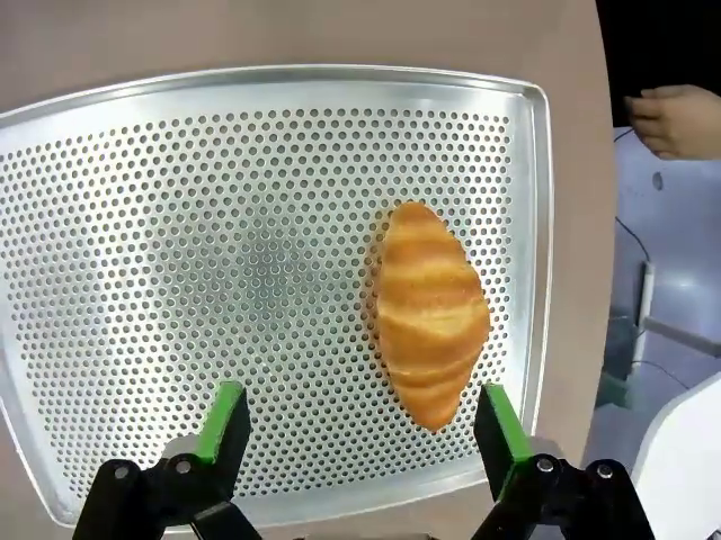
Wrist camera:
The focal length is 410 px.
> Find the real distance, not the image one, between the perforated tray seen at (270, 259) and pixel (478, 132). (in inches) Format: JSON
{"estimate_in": 6.1}
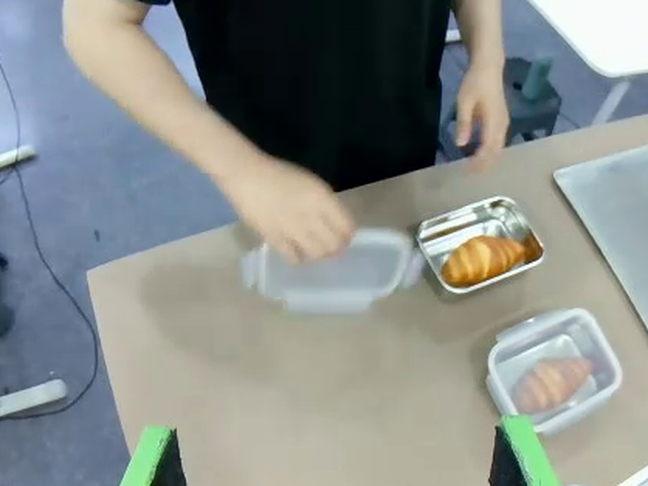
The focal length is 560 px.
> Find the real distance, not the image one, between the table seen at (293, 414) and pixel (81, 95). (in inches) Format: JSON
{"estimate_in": 78.0}
